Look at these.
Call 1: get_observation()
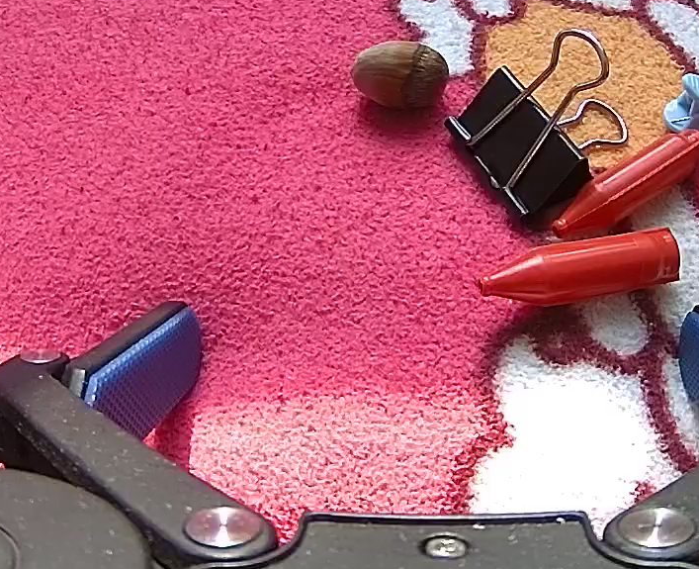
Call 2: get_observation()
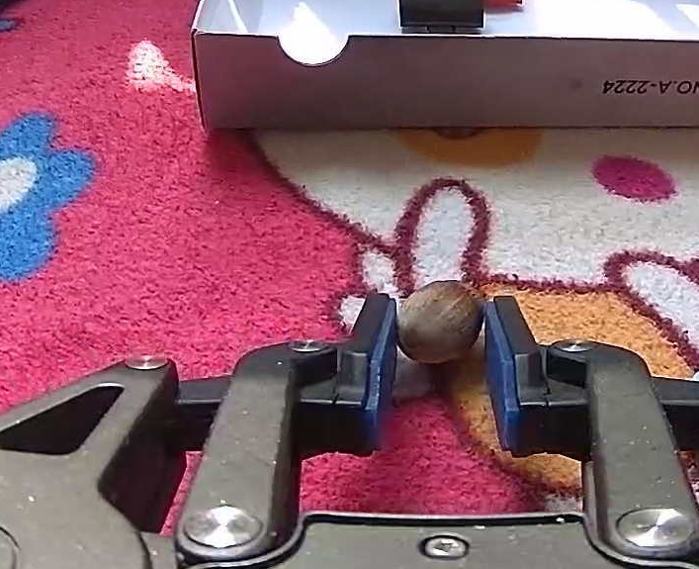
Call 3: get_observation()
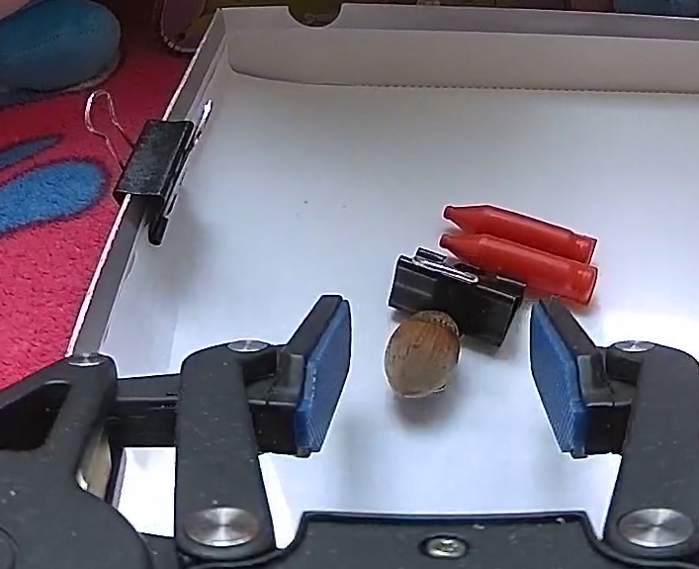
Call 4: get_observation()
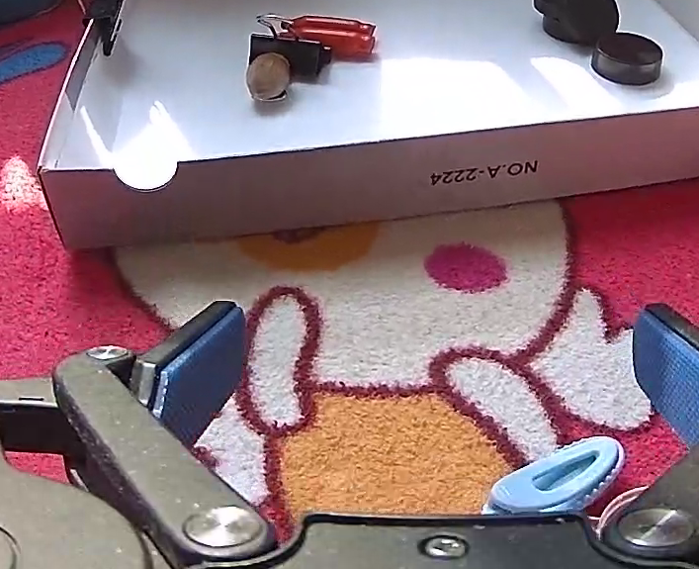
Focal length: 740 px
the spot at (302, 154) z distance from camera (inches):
8.9
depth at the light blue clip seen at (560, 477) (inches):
6.8
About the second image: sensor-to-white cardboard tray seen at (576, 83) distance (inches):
8.5
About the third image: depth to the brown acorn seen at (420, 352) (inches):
7.0
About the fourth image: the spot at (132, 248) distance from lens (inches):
9.8
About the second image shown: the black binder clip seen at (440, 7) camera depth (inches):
10.5
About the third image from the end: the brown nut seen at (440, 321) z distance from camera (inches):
6.2
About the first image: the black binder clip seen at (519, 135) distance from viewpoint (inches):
6.4
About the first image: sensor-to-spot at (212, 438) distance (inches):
5.7
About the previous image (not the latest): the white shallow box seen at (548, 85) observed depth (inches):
10.7
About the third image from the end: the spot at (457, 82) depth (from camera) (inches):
8.6
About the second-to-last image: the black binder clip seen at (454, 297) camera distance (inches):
7.5
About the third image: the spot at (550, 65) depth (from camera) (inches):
10.5
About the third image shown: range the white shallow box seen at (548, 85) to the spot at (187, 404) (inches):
8.8
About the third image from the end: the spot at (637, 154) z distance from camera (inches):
8.7
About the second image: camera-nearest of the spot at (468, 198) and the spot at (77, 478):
spot at (77, 478)
